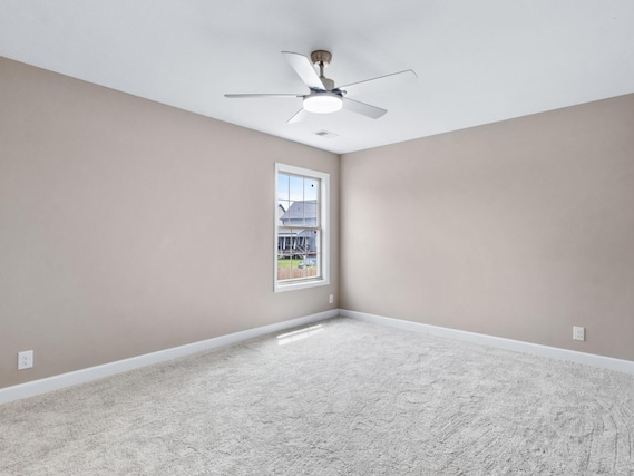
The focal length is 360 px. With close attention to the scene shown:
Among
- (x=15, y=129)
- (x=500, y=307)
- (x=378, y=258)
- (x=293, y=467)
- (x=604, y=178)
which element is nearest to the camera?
(x=293, y=467)

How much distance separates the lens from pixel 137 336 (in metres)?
3.51

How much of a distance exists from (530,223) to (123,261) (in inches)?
163

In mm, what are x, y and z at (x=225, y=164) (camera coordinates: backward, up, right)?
(-4229, 855, -1060)

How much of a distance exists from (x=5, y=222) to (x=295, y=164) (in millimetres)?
3186

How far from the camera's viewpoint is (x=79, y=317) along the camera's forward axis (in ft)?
10.3

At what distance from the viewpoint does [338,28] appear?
2.29 m

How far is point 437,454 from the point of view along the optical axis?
2.08 metres

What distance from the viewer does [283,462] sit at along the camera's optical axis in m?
2.03

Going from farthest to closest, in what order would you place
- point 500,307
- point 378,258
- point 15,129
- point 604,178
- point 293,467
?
1. point 378,258
2. point 500,307
3. point 604,178
4. point 15,129
5. point 293,467

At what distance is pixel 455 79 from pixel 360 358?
2.77 meters

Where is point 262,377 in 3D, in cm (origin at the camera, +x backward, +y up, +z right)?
(-324, -125, -49)

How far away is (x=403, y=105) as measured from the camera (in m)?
3.59

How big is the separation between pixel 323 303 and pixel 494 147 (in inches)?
123

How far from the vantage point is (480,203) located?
166 inches

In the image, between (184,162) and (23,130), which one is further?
(184,162)

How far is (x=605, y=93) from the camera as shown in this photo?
10.6ft

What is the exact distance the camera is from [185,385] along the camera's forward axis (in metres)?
3.08

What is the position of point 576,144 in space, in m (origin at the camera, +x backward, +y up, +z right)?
(-3.52, 0.93, 2.59)

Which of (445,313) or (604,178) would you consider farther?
(445,313)

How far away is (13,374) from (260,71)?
9.88 ft

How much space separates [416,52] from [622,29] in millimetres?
1272

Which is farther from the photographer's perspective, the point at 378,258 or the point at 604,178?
the point at 378,258
